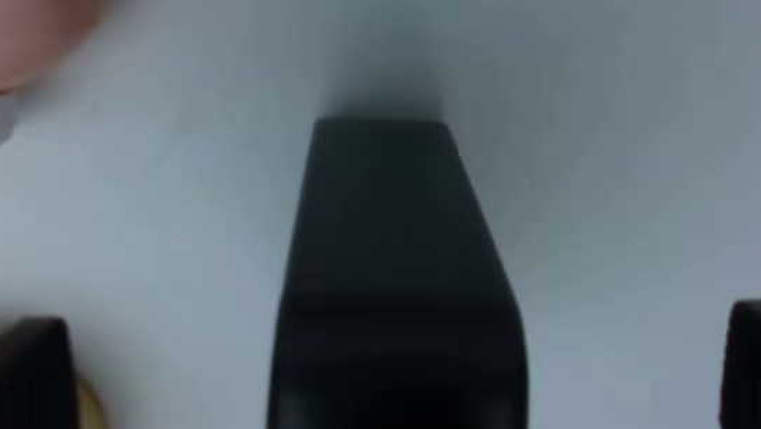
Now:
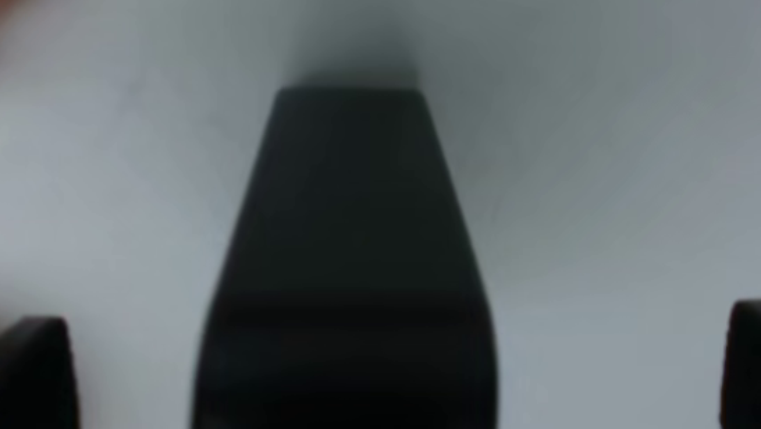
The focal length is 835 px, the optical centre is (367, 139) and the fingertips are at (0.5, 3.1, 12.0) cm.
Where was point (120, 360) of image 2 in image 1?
[163, 372]
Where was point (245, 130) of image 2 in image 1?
[286, 158]
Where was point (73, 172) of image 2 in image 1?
[128, 195]
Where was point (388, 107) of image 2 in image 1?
[416, 137]
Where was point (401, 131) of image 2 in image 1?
[429, 157]
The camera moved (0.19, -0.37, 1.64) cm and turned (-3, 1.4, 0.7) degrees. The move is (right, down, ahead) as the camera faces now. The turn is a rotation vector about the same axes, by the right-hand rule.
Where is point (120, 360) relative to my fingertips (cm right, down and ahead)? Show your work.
Match in image 1: (163, 372)
Lens distortion: small
Without the rotation = (163, 372) rotated by (3, -1.4, -0.7) degrees = (147, 329)
Parallax in y = 329 − 360 = -31 px
Pixels from centre = 329 − 139 = 190 px
Depth = (focal length × move down − pixels from centre × move ahead) ÷ parallax = (835 × (-0.37) − 190 × 1.64) ÷ (-31) = (-308.95 − 311.6) ÷ (-31) = -620.55 ÷ (-31) = 20.0 cm
Right of the camera = (x − centre x) × depth ÷ focal length = (120 − 367) × 20.0 ÷ 835 = -5.9 cm
Down from the camera = (y − centre y) × depth ÷ focal length = (360 − 139) × 20.0 ÷ 835 = 5.3 cm
From the fingertips = (right, down, depth) − fingertips = (-5.9, 5.3, 20.0) − (0.5, 3.1, 12.0) = (-6.4, 2.2, 8.0) cm
Between the fingers? no
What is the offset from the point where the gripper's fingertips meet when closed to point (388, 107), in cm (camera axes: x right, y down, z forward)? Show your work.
Match in image 1: (416, 137)
Lens distortion: small
Without the rotation = (416, 137) rotated by (3, -1.4, -0.7) degrees = (395, 93)
Parallax in y = 93 − 107 = -14 px
Pixels from centre = 93 − 139 = -46 px
Depth = (focal length × move down − pixels from centre × move ahead) ÷ parallax = (835 × (-0.37) − (-46) × 1.64) ÷ (-14) = (-308.95 − (-75.44)) ÷ (-14) = -233.51 ÷ (-14) = 16.7 cm
Right of the camera = (x − centre x) × depth ÷ focal length = (388 − 367) × 16.7 ÷ 835 = 0.4 cm
Down from the camera = (y − centre y) × depth ÷ focal length = (107 − 139) × 16.7 ÷ 835 = -0.6 cm
From the fingertips = (right, down, depth) − fingertips = (0.4, -0.6, 16.7) − (0.5, 3.1, 12.0) = (-0.1, -3.7, 4.7) cm
Between the fingers? no
